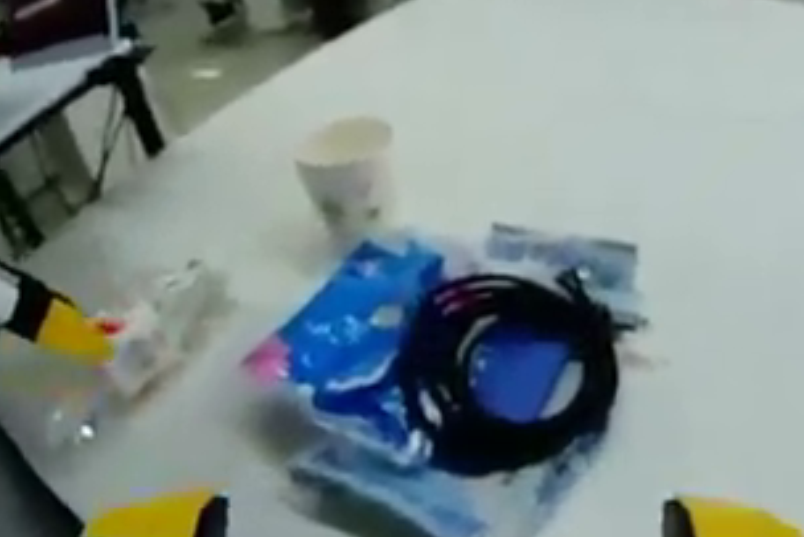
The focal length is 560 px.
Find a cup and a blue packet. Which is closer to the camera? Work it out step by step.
Cup: at (350, 173), depth ≈ 35.4 cm
Blue packet: at (353, 331), depth ≈ 30.9 cm
Depths: 30.9 < 35.4
Closer to the camera: blue packet
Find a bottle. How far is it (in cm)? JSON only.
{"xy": [154, 331], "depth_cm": 31.4}
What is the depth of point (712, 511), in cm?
8.8
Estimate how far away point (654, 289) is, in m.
0.331
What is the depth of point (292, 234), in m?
0.444
